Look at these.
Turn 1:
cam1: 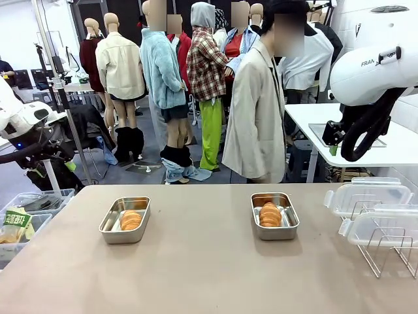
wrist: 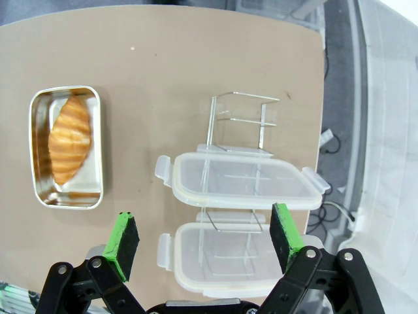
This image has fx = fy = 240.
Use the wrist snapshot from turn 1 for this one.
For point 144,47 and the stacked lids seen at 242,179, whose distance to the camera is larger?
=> point 144,47
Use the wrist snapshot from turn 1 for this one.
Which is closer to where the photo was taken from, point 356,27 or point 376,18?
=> point 376,18
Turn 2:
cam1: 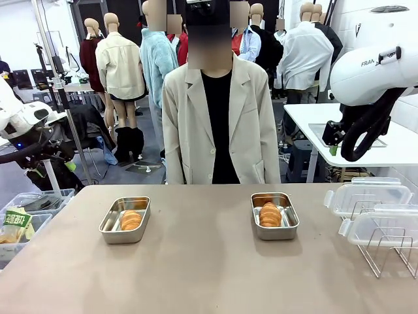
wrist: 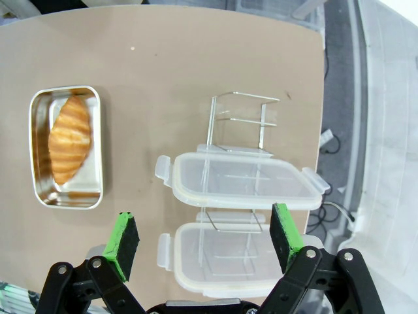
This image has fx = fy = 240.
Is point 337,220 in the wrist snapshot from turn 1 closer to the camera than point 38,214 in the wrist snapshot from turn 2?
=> no
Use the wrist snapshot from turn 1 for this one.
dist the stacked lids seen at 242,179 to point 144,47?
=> 26.4 cm
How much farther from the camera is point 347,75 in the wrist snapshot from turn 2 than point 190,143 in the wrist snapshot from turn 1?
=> 96.0 cm
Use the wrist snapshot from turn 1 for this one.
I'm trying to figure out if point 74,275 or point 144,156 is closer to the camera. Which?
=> point 74,275
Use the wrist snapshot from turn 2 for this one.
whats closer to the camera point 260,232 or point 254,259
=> point 254,259
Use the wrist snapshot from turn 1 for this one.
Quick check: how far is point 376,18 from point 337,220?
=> 144.6 cm
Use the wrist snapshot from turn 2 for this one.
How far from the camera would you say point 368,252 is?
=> 124.3 cm
